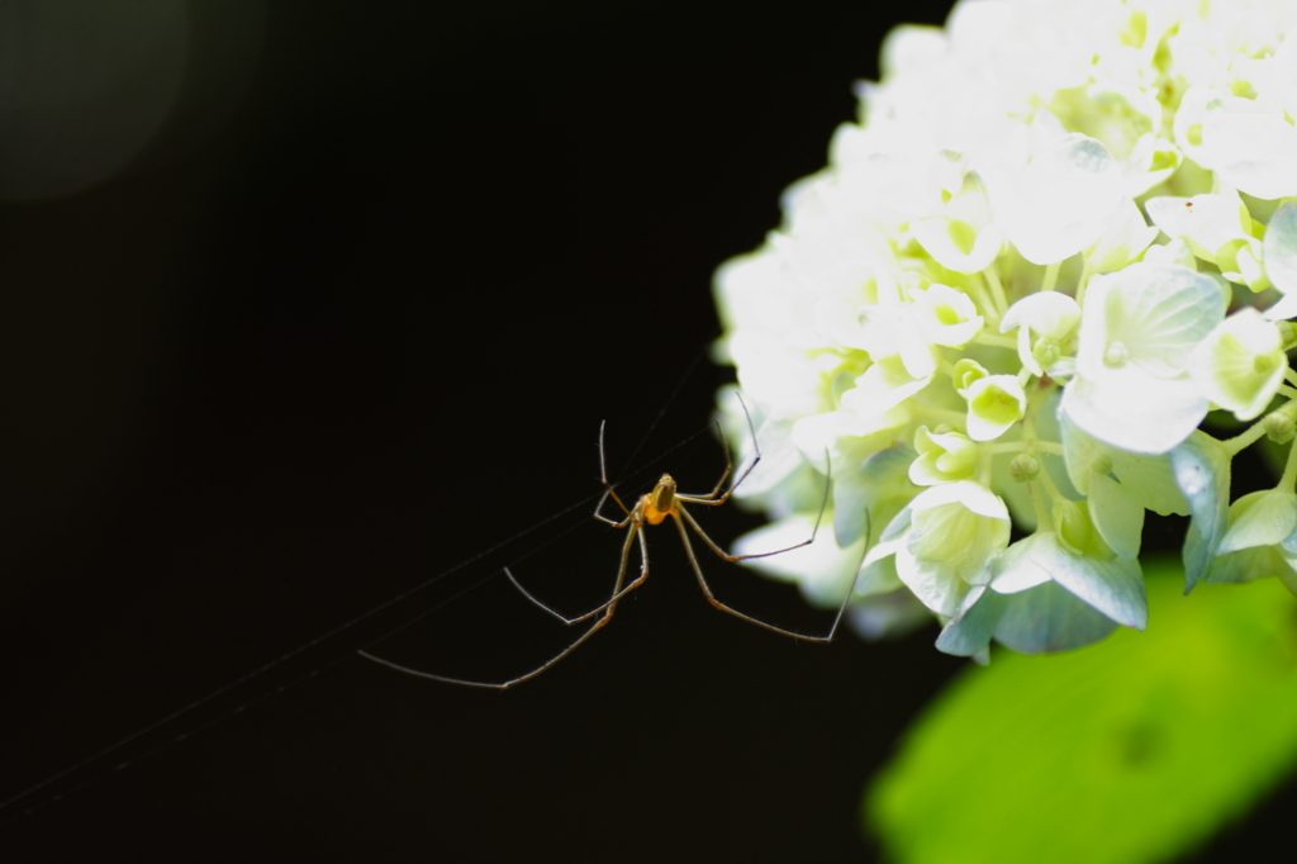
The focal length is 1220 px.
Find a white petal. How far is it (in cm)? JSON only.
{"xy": [1136, 411], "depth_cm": 11.9}
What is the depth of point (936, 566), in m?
0.134
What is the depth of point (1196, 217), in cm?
12.5
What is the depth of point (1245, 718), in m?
0.155
